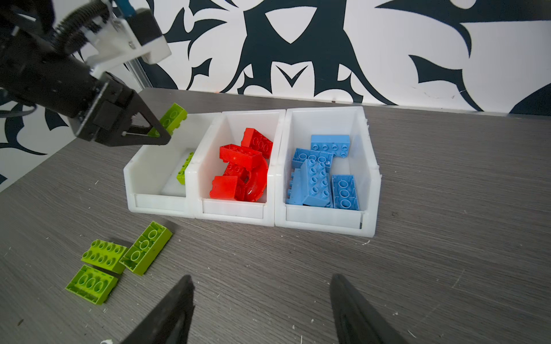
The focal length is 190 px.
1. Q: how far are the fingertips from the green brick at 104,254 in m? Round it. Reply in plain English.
I'd put it at 0.30m.
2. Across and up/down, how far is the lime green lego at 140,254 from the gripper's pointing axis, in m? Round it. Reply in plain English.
Go 0.17m to the left and 0.13m down.
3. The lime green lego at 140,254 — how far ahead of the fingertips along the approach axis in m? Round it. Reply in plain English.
That'd be 0.13m.
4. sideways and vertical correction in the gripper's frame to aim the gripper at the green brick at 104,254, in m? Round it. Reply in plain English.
The gripper should go 0.23m to the left and 0.14m down.
